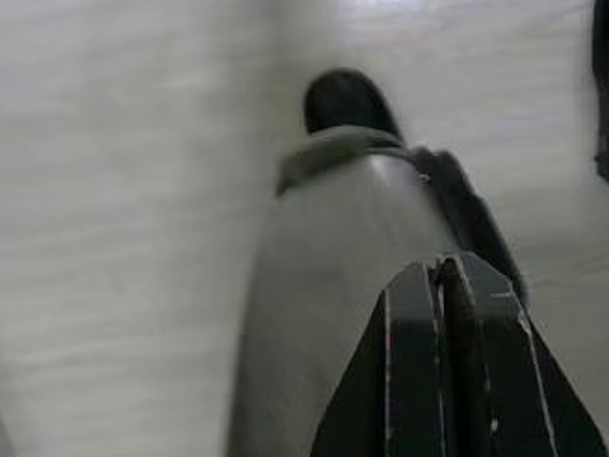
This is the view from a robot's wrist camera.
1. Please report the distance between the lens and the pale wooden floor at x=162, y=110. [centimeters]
around 60.0 centimeters
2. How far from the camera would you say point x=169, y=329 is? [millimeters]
around 656 millimeters
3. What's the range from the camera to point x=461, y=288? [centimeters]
around 9.2 centimeters
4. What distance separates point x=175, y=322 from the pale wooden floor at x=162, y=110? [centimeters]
around 17.7 centimeters
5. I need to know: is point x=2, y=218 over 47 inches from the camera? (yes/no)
no
